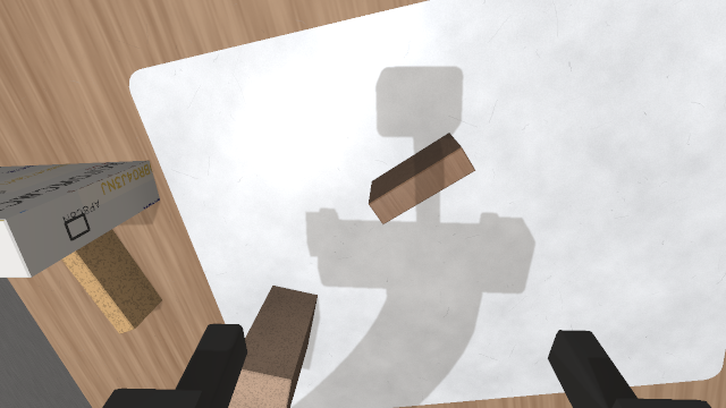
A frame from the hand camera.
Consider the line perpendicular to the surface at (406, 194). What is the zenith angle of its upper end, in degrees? 0
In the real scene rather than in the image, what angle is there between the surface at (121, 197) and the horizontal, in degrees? 90
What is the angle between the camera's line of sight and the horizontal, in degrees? 68
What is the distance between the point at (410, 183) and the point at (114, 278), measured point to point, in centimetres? 24.8
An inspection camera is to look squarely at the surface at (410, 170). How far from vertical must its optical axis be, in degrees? 90
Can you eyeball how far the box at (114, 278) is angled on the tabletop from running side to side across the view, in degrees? 67
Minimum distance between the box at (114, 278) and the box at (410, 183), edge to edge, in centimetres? 21.8
